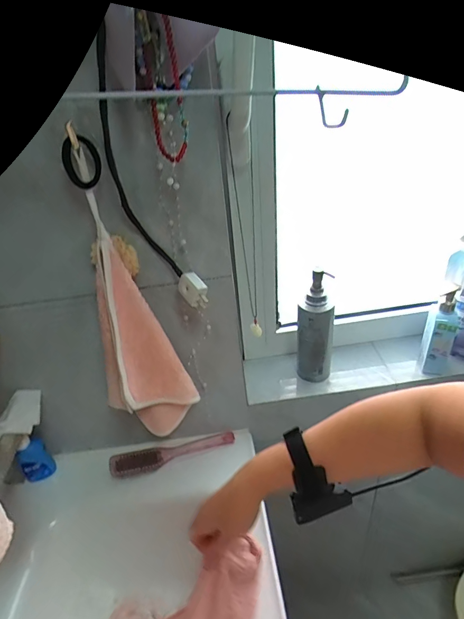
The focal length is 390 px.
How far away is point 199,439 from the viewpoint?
2.464ft

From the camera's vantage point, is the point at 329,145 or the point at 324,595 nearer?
the point at 329,145

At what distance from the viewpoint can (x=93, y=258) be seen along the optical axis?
52.1cm

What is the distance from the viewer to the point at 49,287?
1.948 feet

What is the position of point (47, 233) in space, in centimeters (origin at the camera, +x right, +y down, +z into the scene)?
(-26.7, -11.1, 55.9)

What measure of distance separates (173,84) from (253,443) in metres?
0.626

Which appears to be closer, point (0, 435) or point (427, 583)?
point (0, 435)

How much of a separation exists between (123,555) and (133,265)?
21.80 inches

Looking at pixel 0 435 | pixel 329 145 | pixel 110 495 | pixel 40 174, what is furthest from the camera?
pixel 110 495

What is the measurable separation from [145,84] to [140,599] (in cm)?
79.4

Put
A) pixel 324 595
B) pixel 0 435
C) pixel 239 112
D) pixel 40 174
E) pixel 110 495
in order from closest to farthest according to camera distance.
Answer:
pixel 239 112
pixel 40 174
pixel 0 435
pixel 110 495
pixel 324 595

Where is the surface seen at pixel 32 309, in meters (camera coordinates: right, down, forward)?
(-0.311, 0.000, 0.600)

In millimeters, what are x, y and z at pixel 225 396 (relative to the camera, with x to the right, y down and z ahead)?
(-12, 170, 756)

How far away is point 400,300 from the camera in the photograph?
41.16 inches

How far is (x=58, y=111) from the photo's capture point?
0.461 meters

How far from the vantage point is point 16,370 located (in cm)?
63.6

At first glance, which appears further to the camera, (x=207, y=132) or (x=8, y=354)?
(x=8, y=354)

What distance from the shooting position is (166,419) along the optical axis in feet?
2.178

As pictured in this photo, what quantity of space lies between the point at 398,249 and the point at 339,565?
97.8cm

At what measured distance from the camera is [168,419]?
665mm

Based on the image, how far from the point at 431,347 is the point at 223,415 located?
42.5 cm

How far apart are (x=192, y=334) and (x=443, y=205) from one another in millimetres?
445

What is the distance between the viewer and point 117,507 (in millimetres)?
751
